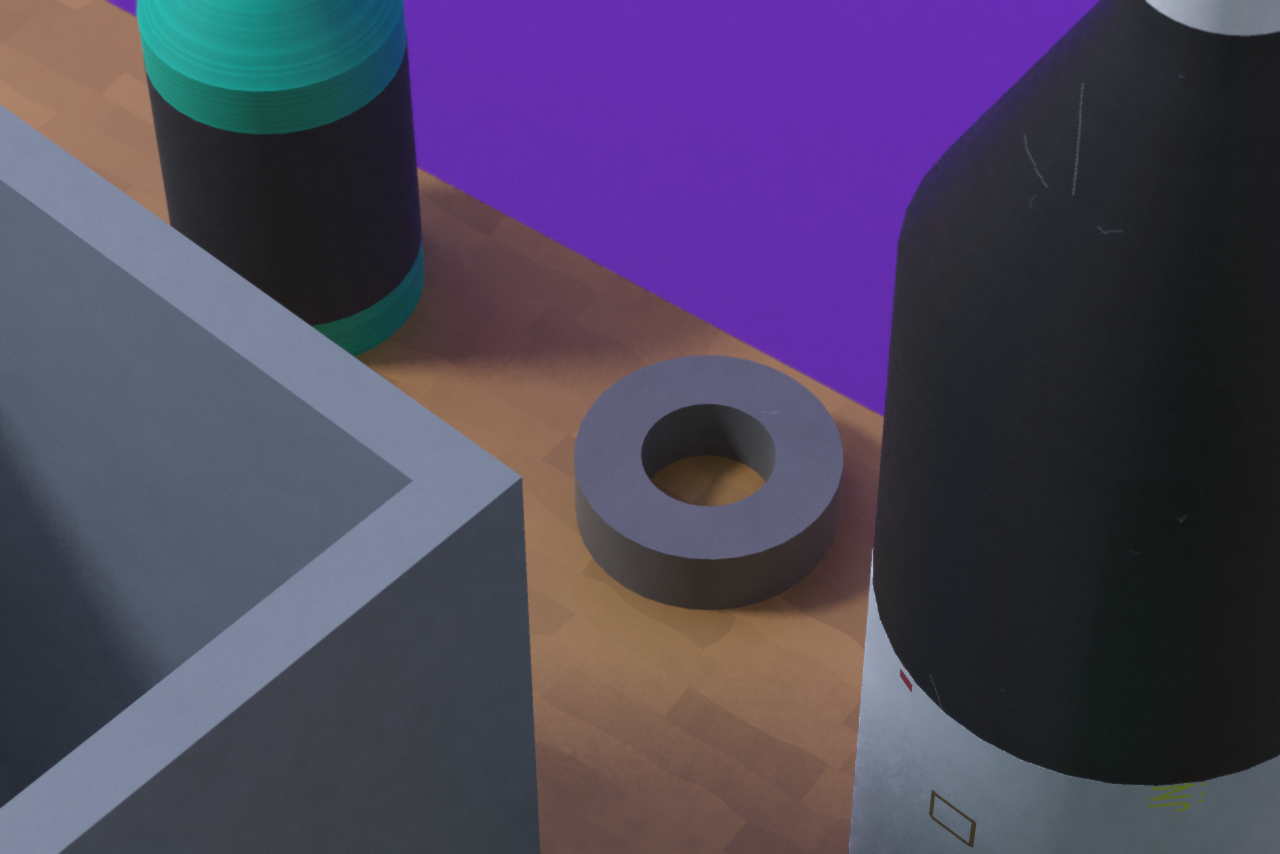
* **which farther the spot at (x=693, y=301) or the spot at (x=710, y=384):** the spot at (x=693, y=301)
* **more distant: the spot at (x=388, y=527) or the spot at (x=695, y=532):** the spot at (x=695, y=532)
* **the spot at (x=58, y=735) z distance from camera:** 68 centimetres
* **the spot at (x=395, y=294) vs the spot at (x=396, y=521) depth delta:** 32 centimetres
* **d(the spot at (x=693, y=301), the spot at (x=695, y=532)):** 55 centimetres
